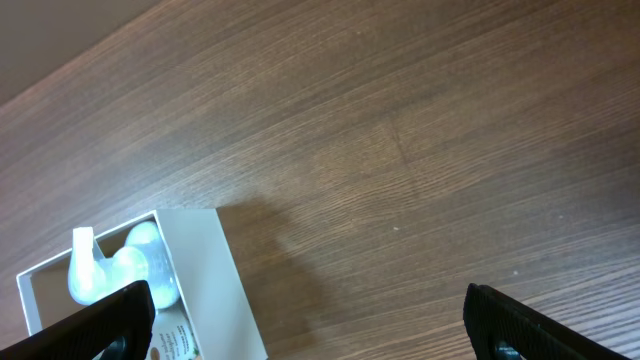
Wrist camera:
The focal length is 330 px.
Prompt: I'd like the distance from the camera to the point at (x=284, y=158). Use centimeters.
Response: Approx. 38.2 centimeters

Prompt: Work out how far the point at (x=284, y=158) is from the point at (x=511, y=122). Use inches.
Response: Approx. 9.6 inches

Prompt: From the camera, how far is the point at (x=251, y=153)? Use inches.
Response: Approx. 15.5 inches

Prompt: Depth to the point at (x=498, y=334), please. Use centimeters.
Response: Approx. 8.0 centimeters

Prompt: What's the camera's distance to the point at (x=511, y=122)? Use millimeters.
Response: Approx. 326 millimeters

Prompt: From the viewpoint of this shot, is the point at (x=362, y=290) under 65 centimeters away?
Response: Yep

